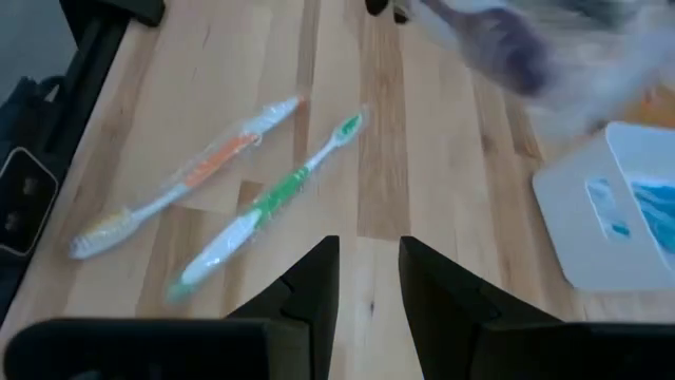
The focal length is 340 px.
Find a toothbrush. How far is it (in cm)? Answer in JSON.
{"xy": [107, 233], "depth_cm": 19.4}
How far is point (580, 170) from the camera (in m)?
0.30
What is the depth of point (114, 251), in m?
0.19
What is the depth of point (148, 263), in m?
0.20
